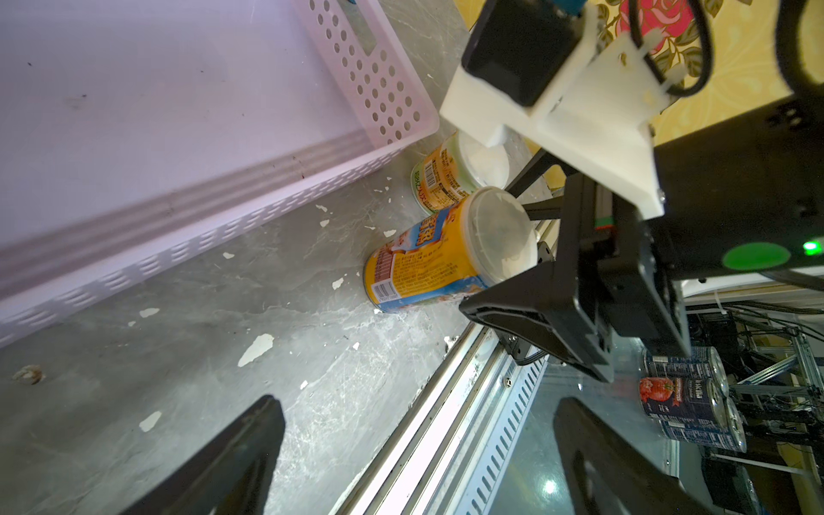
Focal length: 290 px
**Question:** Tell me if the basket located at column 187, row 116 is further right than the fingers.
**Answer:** no

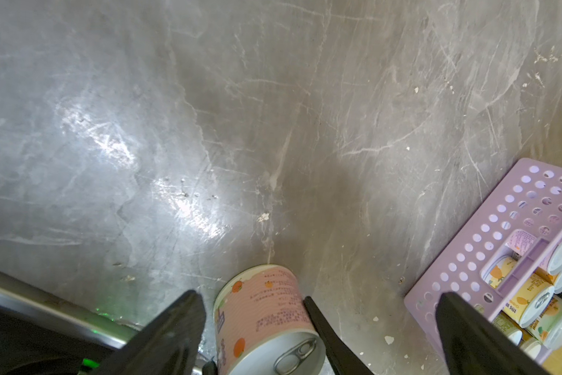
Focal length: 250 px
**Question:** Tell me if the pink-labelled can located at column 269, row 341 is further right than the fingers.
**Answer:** no

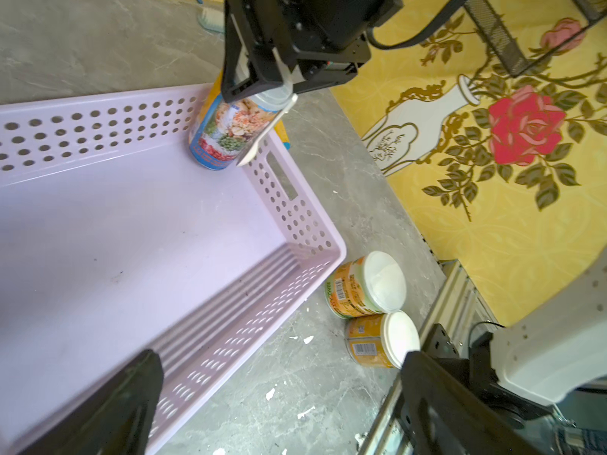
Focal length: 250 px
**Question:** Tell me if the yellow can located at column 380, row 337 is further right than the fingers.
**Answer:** yes

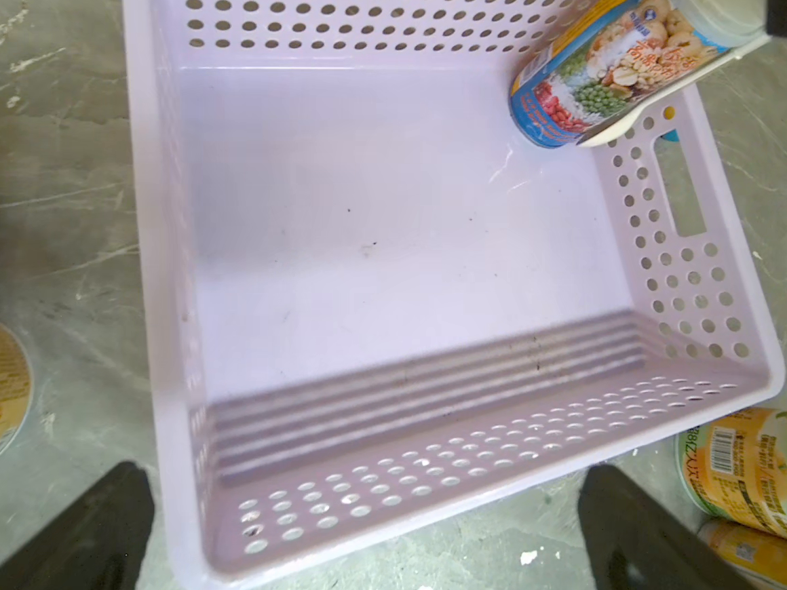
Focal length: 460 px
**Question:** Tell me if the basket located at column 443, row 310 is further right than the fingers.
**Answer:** yes

